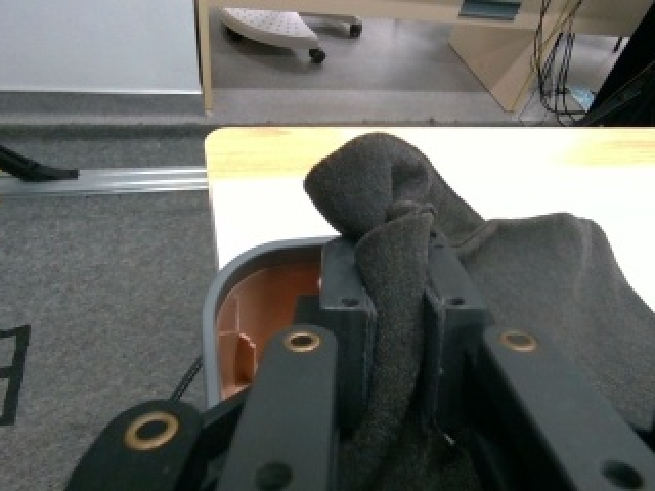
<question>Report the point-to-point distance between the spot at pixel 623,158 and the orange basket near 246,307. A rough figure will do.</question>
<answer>497mm</answer>
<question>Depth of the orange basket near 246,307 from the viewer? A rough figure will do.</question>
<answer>198mm</answer>
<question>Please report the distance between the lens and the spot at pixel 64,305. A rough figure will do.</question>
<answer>926mm</answer>
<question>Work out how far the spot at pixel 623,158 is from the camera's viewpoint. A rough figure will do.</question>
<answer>498mm</answer>
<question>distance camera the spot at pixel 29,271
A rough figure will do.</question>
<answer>964mm</answer>
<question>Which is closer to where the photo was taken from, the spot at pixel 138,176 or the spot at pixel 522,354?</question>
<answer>The spot at pixel 522,354</answer>
